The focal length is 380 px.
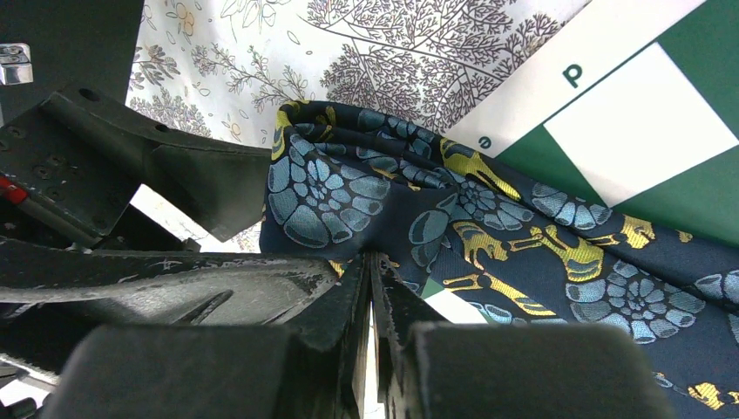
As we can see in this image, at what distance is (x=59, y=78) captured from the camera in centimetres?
23.7

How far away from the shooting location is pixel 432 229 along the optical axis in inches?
5.44

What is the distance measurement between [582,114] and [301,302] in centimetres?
11.5

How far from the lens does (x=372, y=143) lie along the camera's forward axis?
5.87 inches

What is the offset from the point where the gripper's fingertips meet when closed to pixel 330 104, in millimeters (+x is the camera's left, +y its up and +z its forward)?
(17, 64, 8)

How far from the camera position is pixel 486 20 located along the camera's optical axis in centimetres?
12.8

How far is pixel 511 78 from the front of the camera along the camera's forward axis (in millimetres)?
131

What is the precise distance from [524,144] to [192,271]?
0.121 m

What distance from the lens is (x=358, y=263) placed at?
129 mm

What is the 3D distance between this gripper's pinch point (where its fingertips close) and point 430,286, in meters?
0.054

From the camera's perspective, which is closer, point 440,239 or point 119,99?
point 440,239

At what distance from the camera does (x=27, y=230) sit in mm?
144

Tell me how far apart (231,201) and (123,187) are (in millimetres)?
48

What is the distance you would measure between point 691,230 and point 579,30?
72mm

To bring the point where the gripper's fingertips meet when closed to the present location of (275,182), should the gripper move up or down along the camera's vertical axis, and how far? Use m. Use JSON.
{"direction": "up", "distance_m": 0.030}

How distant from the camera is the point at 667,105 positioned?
4.31 inches

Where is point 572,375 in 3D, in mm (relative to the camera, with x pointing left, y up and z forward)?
(-17, -13, 31)

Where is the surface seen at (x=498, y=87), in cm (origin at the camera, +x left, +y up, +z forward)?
(-4.5, 4.5, 13.5)

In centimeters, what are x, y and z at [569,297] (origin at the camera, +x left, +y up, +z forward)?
(-7.2, -3.0, 13.7)

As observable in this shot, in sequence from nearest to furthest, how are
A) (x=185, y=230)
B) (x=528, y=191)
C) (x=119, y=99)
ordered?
1. (x=528, y=191)
2. (x=119, y=99)
3. (x=185, y=230)

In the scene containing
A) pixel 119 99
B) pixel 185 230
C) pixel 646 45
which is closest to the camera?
pixel 646 45

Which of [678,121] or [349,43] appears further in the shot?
[349,43]

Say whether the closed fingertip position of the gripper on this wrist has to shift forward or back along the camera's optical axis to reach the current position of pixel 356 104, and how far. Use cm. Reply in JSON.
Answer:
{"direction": "forward", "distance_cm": 2.4}

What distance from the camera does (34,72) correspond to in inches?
8.71

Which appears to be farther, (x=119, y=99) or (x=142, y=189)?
(x=142, y=189)

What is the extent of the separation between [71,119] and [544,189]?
0.195 m
